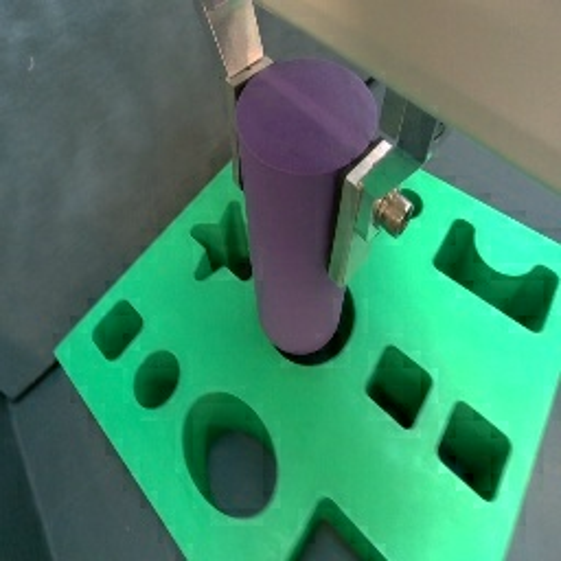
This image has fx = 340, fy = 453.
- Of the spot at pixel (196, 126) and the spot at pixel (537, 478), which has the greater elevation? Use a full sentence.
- Of the spot at pixel (196, 126) and the spot at pixel (537, 478), the spot at pixel (196, 126) is higher.
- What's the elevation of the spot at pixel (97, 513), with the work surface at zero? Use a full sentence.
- The spot at pixel (97, 513) is 0 millimeters above the work surface.
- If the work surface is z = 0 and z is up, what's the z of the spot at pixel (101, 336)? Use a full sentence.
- Relative to the work surface, the height of the spot at pixel (101, 336) is 40 millimeters.
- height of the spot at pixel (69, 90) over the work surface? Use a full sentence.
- The spot at pixel (69, 90) is 93 millimeters above the work surface.
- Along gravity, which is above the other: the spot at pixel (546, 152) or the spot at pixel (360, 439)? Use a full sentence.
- Of the spot at pixel (546, 152) and the spot at pixel (360, 439), the spot at pixel (546, 152) is higher.
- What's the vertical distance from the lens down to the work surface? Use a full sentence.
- The lens's height over the work surface is 217 millimeters.
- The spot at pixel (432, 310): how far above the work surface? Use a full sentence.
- Relative to the work surface, the height of the spot at pixel (432, 310) is 48 millimeters.
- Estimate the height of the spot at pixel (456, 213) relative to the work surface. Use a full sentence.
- The spot at pixel (456, 213) is 49 millimeters above the work surface.
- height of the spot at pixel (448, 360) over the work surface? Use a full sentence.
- Relative to the work surface, the height of the spot at pixel (448, 360) is 48 millimeters.
